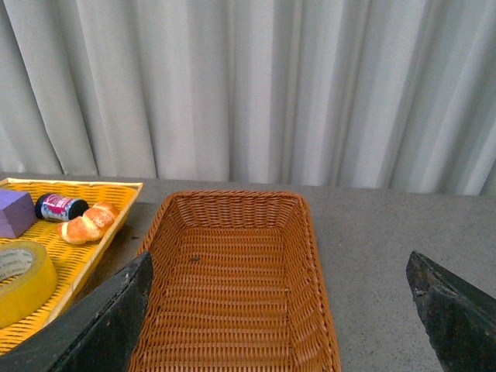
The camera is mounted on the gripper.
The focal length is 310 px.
the brown basket at (238, 302) depth along approach from fingertips: 20.0 cm
required lateral move for the brown basket at (238, 302): left
